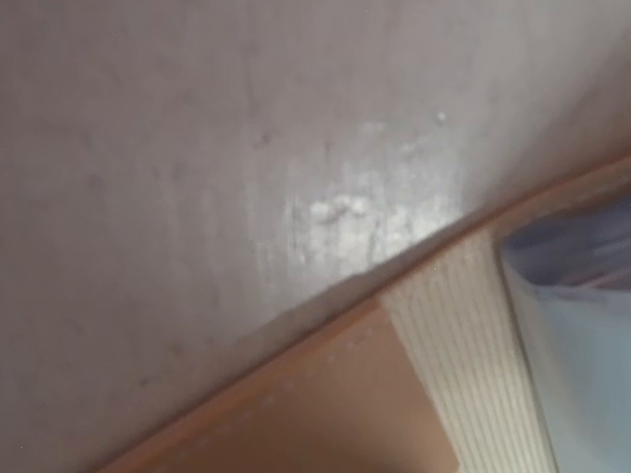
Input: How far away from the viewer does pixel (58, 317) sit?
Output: 6.1 cm
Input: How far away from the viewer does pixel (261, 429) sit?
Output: 7.4 cm
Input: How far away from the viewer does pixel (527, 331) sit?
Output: 7.9 cm
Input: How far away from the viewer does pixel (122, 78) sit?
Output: 5.2 cm
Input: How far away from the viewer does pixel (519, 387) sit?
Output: 8.8 cm
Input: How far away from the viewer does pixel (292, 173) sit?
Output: 6.0 cm
